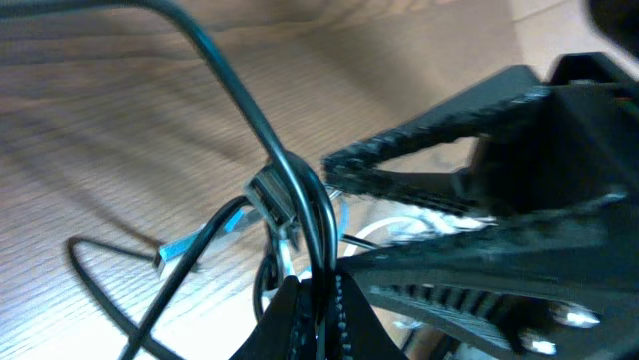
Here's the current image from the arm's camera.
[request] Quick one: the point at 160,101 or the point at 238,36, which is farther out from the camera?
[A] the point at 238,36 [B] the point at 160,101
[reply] A
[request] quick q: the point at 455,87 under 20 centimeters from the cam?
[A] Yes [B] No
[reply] B
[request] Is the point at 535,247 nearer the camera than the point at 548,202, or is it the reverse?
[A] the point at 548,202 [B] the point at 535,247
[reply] B
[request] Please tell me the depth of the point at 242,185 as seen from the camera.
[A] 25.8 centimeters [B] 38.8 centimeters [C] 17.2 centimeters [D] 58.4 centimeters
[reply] A
